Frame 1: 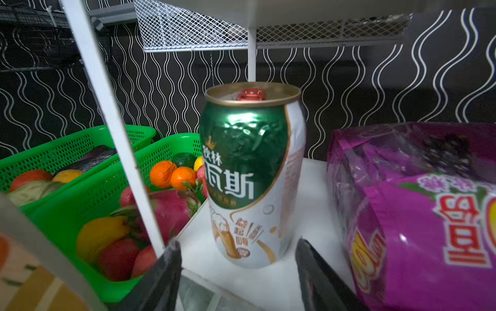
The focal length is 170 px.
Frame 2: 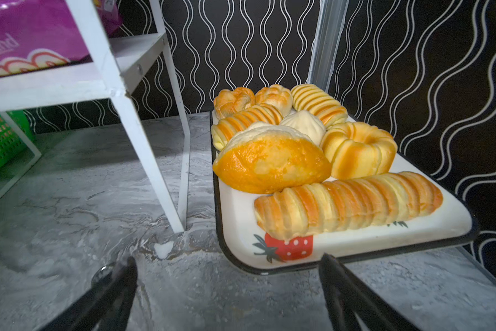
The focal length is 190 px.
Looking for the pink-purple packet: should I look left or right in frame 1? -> Right
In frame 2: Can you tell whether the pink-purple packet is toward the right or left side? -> Left
